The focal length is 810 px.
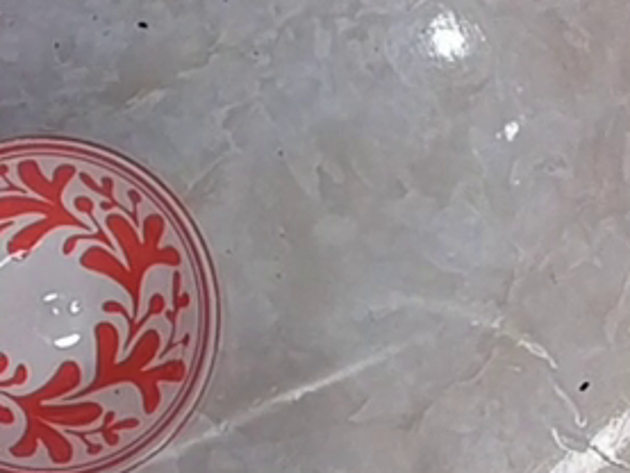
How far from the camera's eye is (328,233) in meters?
0.329

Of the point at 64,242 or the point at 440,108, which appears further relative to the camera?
the point at 440,108

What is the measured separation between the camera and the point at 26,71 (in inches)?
12.08

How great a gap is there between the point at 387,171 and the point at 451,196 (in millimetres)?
30

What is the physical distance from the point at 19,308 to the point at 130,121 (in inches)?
3.41

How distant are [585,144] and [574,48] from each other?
0.154 ft

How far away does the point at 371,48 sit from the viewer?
34.1 cm

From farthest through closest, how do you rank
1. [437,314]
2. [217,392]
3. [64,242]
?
[437,314]
[217,392]
[64,242]

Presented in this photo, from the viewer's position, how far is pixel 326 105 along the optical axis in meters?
0.334

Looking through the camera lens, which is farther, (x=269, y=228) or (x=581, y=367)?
(x=581, y=367)

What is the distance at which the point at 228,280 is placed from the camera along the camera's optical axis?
1.042 ft

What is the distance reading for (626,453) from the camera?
35.0 cm

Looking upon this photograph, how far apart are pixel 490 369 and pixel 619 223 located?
95mm

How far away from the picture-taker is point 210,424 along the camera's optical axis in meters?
0.310

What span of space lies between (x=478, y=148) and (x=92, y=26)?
0.174 metres

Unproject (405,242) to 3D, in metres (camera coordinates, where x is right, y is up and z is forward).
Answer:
(0.038, -0.002, 0.336)

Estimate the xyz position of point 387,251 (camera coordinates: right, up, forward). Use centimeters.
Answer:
(3.0, -0.6, 33.3)

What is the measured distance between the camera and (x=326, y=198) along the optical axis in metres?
0.330

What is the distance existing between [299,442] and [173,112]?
0.466 feet

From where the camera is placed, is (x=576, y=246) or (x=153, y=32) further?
(x=576, y=246)

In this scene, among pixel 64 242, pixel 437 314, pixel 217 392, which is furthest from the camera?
pixel 437 314

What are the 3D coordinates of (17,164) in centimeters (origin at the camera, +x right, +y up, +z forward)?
(-9.9, 2.3, 25.5)

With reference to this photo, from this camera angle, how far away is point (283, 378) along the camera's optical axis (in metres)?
0.318
